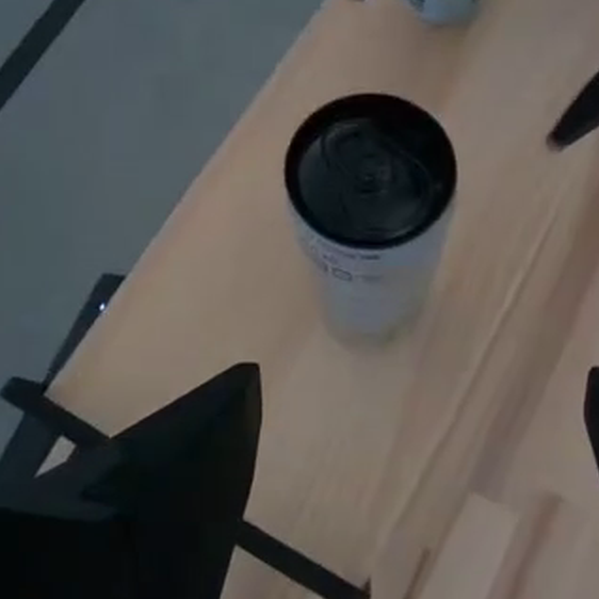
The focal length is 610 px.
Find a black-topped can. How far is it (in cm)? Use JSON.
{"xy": [370, 162], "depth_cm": 19.8}
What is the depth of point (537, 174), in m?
0.366
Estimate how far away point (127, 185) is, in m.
1.406
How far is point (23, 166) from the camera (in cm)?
141.7
